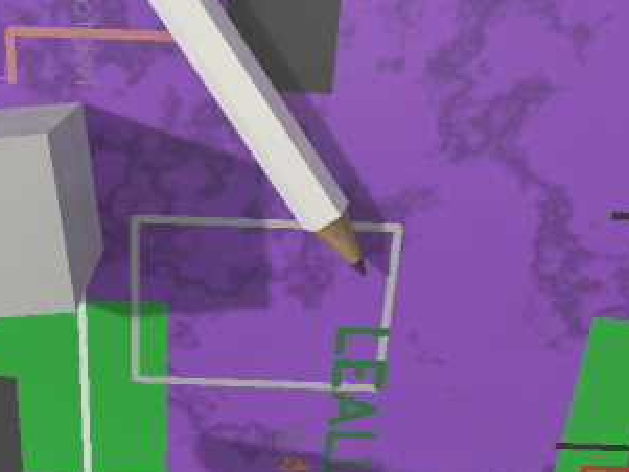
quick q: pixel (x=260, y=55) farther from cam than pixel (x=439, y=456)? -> No
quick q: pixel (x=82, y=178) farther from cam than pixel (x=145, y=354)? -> No
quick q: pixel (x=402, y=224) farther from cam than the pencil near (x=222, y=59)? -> Yes
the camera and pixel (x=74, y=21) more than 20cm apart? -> No
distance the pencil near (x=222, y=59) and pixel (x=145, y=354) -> They're about 6.6cm apart.
